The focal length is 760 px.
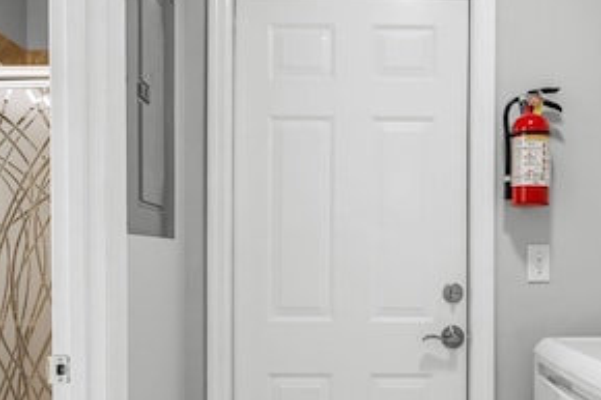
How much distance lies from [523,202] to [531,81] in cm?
39

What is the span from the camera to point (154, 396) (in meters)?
1.91

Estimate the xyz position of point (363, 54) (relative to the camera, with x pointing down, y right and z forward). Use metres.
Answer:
(-0.44, 0.20, 2.40)

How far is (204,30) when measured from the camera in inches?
92.5

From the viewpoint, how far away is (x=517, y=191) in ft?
7.11

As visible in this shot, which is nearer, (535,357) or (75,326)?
(75,326)

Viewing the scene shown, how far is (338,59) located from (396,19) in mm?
218

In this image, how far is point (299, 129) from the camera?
238cm

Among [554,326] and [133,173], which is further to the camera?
[554,326]

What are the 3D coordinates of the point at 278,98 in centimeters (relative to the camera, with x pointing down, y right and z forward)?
(-31, -6, 239)

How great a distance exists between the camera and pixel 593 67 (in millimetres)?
2283

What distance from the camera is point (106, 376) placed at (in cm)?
159

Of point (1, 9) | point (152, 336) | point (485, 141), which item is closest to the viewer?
point (152, 336)

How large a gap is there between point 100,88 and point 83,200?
235 mm

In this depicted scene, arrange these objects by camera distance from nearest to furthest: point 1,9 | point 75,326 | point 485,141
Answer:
1. point 75,326
2. point 485,141
3. point 1,9

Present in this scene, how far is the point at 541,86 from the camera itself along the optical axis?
2.29 metres

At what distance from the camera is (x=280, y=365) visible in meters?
2.34

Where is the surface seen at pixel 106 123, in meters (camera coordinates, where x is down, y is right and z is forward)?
(-0.16, -0.40, 1.64)

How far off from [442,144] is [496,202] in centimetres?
25

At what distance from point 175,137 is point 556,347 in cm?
119

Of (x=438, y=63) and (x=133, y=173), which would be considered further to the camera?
(x=438, y=63)

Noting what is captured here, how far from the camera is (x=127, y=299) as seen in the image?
1680 mm

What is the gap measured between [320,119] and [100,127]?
894 millimetres
